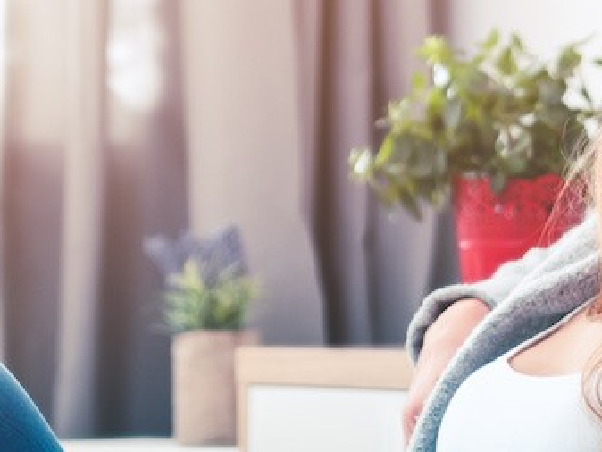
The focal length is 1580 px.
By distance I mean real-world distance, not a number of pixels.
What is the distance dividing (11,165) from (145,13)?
0.88ft

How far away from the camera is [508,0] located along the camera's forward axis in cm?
218

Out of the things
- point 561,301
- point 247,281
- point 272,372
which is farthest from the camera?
point 247,281

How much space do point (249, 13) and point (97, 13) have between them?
208 mm

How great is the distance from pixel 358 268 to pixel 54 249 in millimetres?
420

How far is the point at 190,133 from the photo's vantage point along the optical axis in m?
2.14

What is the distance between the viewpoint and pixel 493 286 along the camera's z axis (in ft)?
4.13

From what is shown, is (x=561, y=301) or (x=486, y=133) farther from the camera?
(x=486, y=133)

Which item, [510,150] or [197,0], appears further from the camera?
[197,0]

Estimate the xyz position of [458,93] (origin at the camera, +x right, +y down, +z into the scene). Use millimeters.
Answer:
(164, -138, 1650)

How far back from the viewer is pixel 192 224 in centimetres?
215

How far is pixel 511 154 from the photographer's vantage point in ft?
5.33

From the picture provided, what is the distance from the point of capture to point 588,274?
1.11 m

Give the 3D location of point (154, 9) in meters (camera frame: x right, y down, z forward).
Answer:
(-0.20, -0.29, 2.15)

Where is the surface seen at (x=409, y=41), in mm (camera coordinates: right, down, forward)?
(156, -264, 2261)

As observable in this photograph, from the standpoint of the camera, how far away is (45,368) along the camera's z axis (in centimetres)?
212

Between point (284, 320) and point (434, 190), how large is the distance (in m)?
0.57

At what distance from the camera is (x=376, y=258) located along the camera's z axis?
90.1 inches

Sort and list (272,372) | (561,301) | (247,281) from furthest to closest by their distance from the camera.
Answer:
1. (247,281)
2. (272,372)
3. (561,301)

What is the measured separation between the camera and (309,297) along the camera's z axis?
7.16ft

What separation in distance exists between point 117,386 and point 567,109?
0.84m

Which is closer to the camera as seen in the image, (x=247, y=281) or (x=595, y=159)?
(x=595, y=159)

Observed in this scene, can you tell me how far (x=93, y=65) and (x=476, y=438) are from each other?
1.21 m
